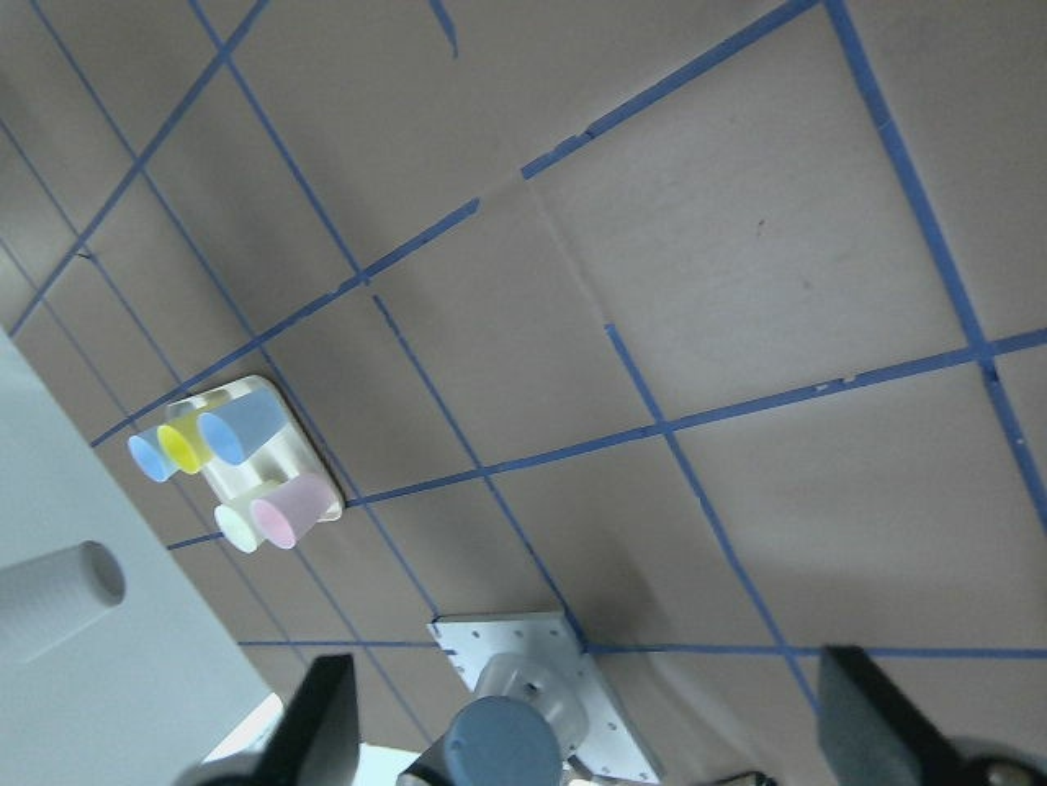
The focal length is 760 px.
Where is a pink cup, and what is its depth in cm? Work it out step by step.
Location: (285, 514)
Endpoints: (264, 532), (321, 478)
Size in the image = √((321 − 264)² + (532 − 478)²) = 79 px
True size ≈ 10.1 cm
Distance = focal length × true size ÷ size in the image = 760 × 10.1 ÷ 79 = 97.2 cm
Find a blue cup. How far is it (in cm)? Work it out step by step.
Location: (249, 421)
Endpoints: (209, 444), (281, 408)
Size in the image = √((281 − 209)² + (444 − 408)²) = 80 px
True size ≈ 10.1 cm
Distance = focal length × true size ÷ size in the image = 760 × 10.1 ÷ 80 = 96.0 cm
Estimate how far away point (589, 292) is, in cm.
62.2
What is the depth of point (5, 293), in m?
1.29
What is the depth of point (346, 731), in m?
0.14
